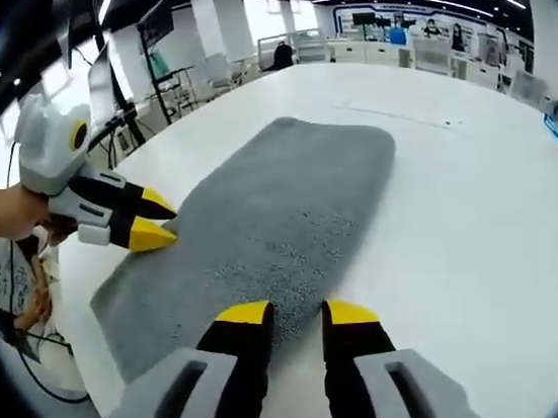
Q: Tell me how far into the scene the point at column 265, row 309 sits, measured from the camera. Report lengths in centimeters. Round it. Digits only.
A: 10
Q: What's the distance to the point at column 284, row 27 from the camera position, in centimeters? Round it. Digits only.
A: 418
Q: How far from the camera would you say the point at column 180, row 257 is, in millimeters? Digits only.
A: 166
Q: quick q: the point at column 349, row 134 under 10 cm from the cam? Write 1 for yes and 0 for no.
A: 0
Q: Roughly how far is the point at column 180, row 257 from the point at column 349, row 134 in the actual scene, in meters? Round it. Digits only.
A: 0.22
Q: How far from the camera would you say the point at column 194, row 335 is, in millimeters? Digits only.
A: 109
